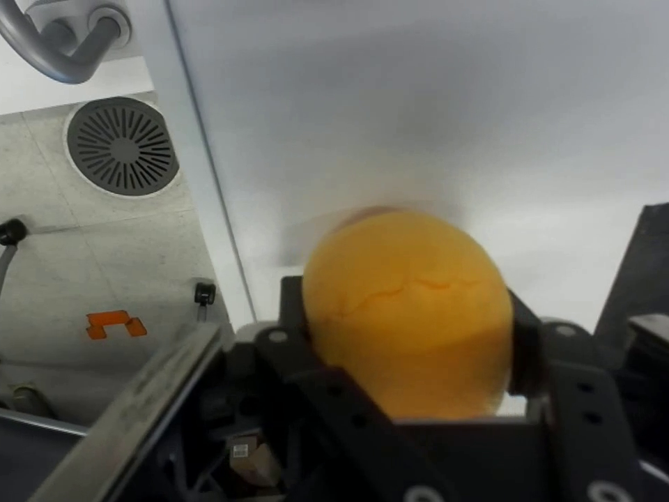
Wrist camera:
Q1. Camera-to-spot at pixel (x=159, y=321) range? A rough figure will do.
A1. Roughly 131 cm

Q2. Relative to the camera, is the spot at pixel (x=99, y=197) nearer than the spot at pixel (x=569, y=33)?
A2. No

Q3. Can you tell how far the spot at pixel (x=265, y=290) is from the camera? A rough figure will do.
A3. Roughly 18 cm

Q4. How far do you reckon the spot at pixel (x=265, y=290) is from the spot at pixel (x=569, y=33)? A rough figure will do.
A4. Roughly 12 cm

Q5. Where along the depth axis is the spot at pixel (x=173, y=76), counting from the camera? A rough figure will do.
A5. Roughly 13 cm

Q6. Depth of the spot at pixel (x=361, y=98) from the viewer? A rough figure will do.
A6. Roughly 14 cm

